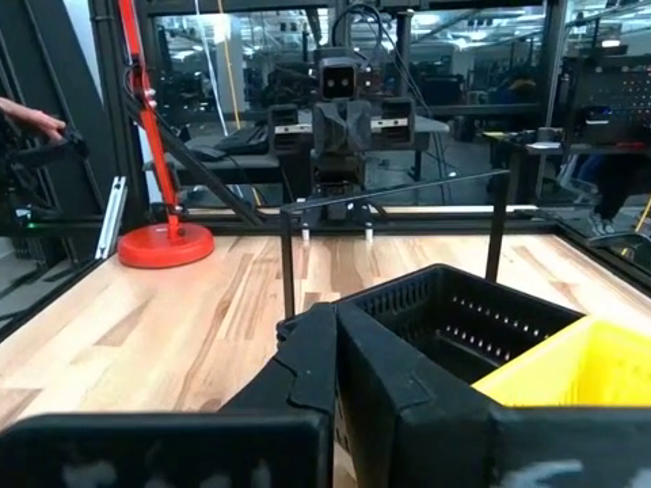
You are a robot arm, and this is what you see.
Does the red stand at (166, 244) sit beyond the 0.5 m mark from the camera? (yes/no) Yes
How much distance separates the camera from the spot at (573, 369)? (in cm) ~25.0 cm
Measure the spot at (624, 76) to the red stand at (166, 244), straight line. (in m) ~2.439 m
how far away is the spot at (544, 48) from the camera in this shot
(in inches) ~146.9 in
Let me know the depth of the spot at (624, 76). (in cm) ~222.8 cm
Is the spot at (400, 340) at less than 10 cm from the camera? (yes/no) Yes
